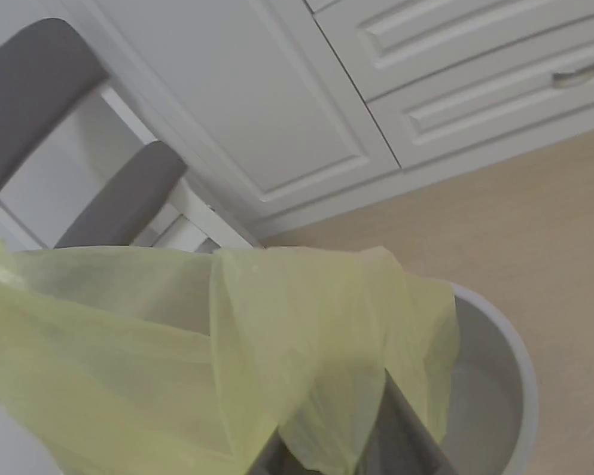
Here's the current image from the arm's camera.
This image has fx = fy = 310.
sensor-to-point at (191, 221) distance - 0.342 m
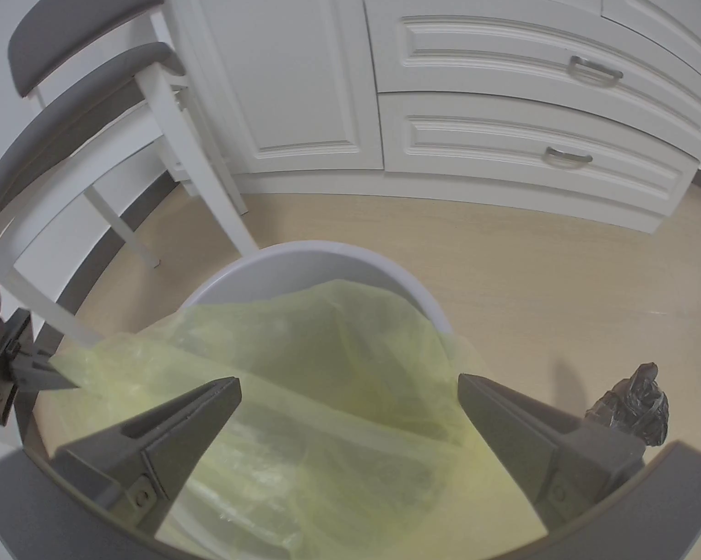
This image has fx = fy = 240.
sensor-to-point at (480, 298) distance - 0.393 m
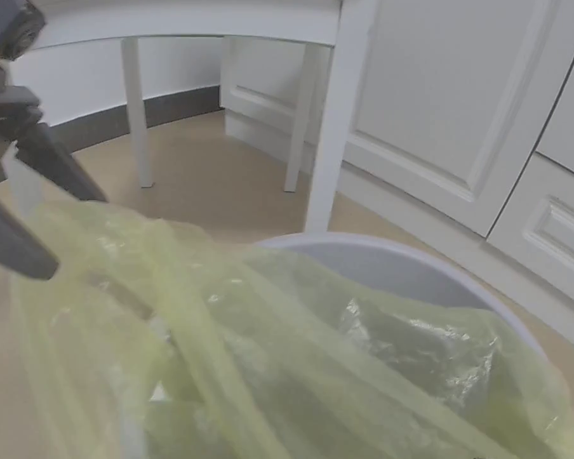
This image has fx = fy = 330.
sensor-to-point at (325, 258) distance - 0.226 m
